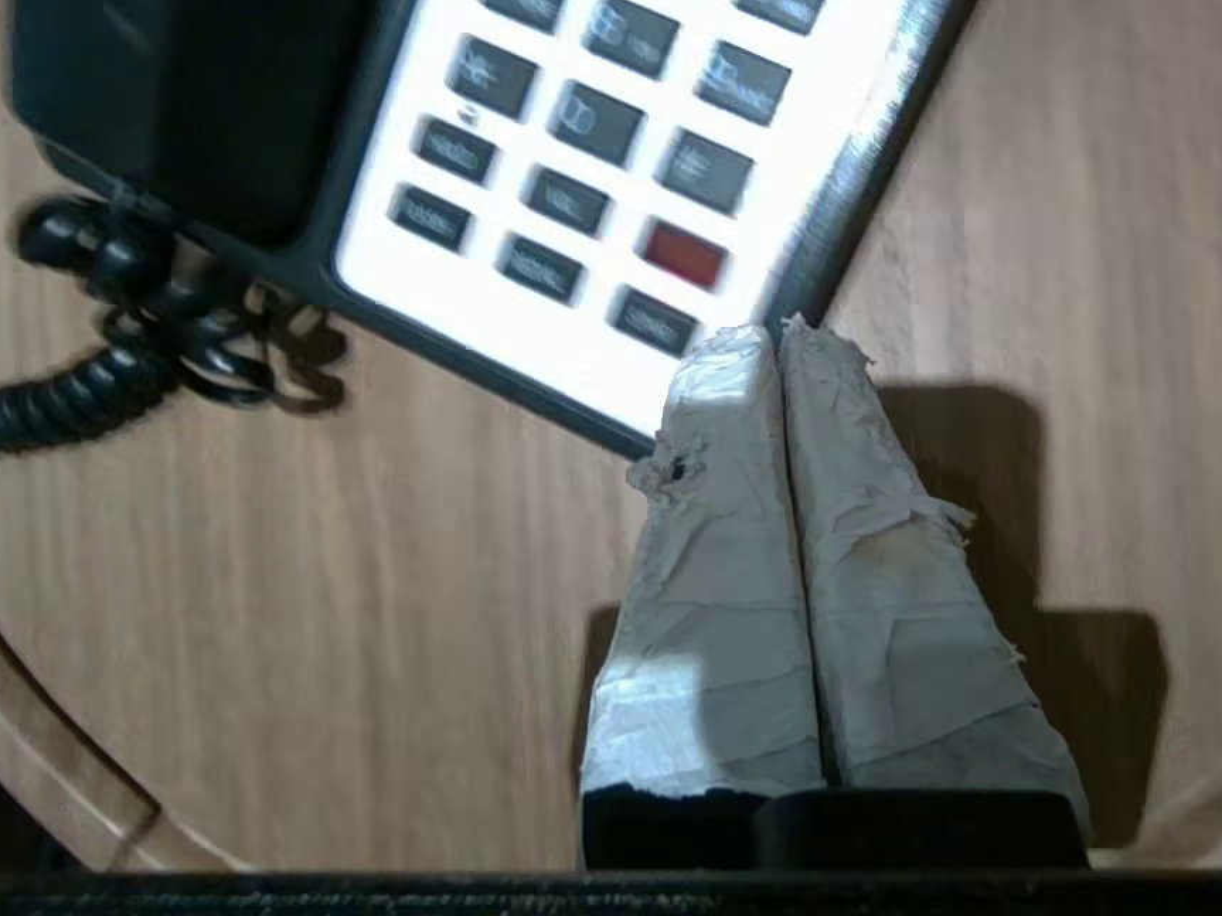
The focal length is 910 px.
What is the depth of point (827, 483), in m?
0.092
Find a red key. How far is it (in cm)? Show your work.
Position in the image: (686, 251)
Endpoints: (647, 239), (718, 271)
Size in pixels = √((718 − 647)² + (271 − 239)²) = 78 px
Real size ≈ 1.3 cm
Depth = focal length × real size / size in pixels = 910 × 1.3 / 78 = 15.2 cm
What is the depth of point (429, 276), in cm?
16.7
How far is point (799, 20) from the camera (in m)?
0.147
